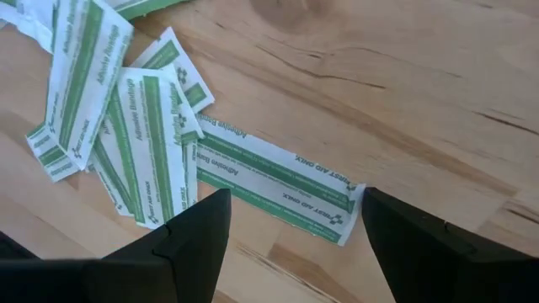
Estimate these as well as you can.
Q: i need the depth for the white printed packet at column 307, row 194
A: Approx. 0.124 metres
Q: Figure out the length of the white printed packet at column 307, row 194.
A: Approx. 0.080 metres
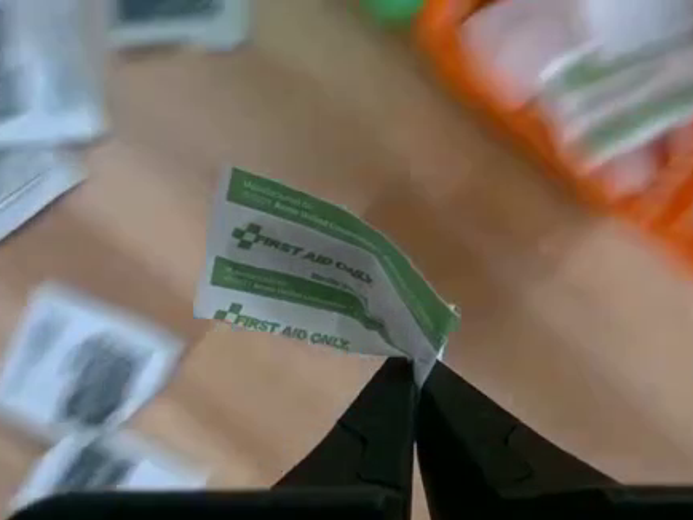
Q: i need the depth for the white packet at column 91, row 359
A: Approx. 0.194 metres
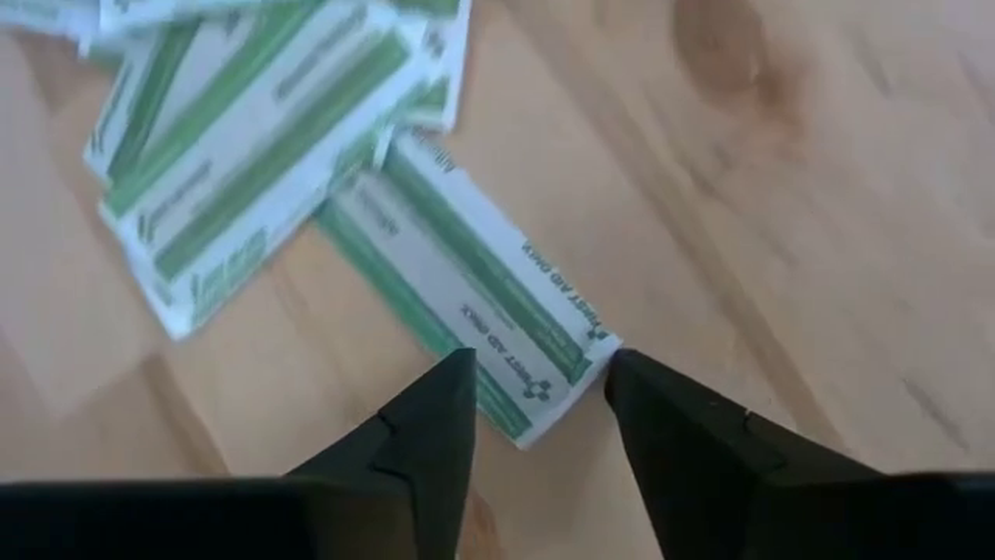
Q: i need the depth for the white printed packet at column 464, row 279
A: Approx. 0.116 metres
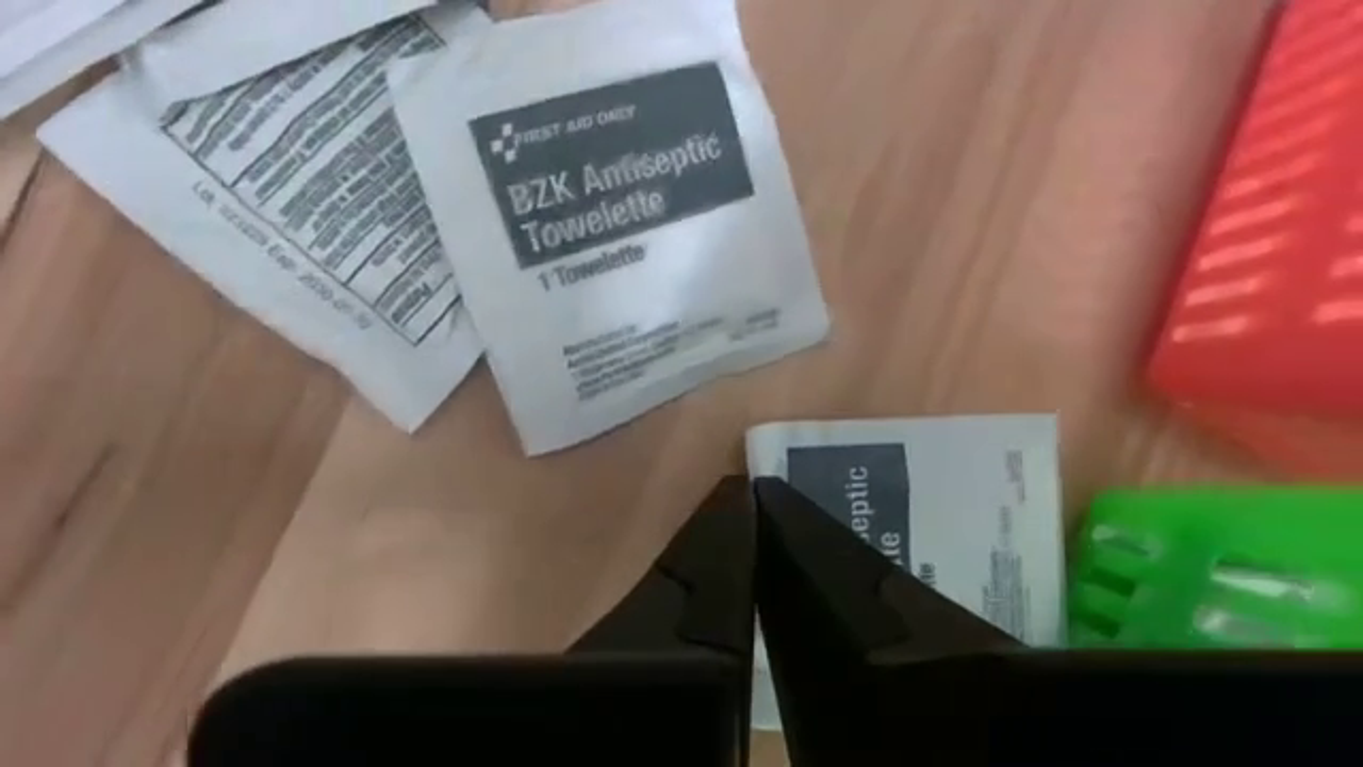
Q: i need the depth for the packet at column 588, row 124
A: Approx. 0.099 metres
